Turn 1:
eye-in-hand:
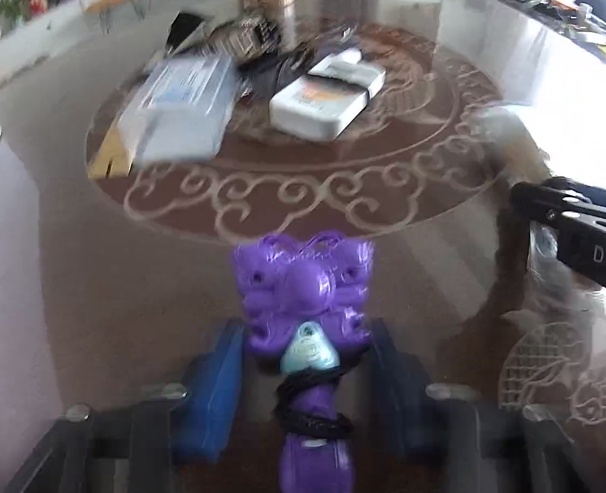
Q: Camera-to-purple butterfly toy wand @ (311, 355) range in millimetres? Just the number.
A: 105
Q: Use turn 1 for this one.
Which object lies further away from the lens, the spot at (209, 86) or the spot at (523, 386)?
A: spot at (209, 86)
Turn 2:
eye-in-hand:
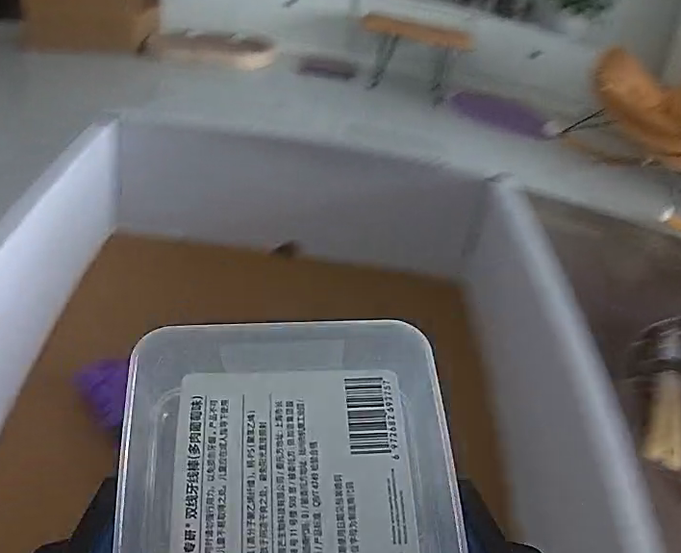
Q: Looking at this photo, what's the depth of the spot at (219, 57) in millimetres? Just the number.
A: 2543
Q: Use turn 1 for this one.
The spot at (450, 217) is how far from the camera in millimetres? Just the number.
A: 164
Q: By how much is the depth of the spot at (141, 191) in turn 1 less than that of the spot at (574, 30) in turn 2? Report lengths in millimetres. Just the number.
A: 2551
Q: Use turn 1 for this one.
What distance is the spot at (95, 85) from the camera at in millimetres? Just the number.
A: 269
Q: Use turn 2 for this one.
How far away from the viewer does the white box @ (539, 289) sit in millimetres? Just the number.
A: 326
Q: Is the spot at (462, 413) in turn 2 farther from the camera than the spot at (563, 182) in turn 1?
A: Yes
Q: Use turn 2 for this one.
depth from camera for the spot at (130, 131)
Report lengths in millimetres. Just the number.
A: 407
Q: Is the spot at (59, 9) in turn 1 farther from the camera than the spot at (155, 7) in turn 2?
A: No
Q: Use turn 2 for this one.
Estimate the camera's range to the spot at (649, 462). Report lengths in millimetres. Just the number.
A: 365
